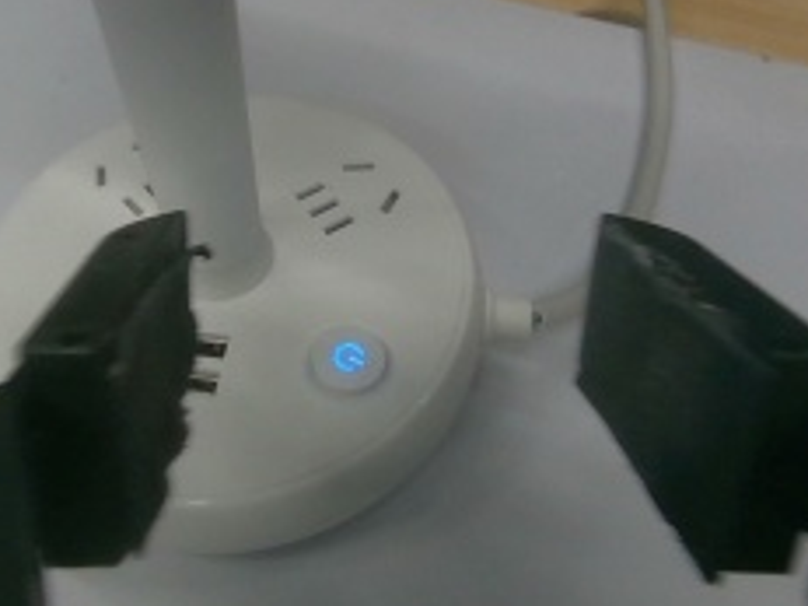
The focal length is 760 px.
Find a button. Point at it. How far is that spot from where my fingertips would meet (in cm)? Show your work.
Where the fingertips would meet: at (373, 275), depth ≈ 11.2 cm
Button: at (348, 352), depth ≈ 15.7 cm
Ahead = object depth − fingertip depth = 15.7 − 11.2 = 4.5 cm
Right of the fingertips ≈ -0.2 cm
Down from the fingertips ≈ 1.8 cm
Total distance = √(ahead² + right² + down²) = √(4.5² + (-0.2)² + 1.8²) = 4.9 cm
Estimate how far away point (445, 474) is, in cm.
17.2
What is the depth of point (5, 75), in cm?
26.9
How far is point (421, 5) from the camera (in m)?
0.288
